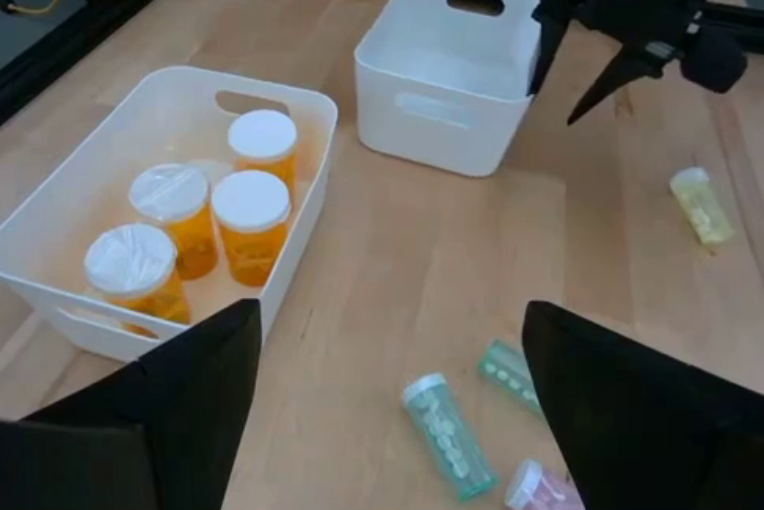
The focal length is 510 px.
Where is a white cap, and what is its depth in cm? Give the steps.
Location: (251, 204)
Endpoints: (212, 200), (289, 200)
Size in the image = 289 - 212 = 77 px
True size ~ 4.4 cm
Distance = focal length * true size / size in the image = 510 * 4.4 / 77 = 29.1 cm
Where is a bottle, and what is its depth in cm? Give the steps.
Location: (129, 262)
Endpoints: (86, 251), (179, 279)
Size in the image = sqrt((179 - 86)**2 + (279 - 251)**2) = 97 px
True size ~ 4.9 cm
Distance = focal length * true size / size in the image = 510 * 4.9 / 97 = 25.8 cm
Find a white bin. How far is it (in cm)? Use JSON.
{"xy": [443, 57], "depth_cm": 53.3}
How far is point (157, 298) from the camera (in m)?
0.27
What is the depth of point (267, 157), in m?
0.32
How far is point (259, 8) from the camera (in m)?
0.60
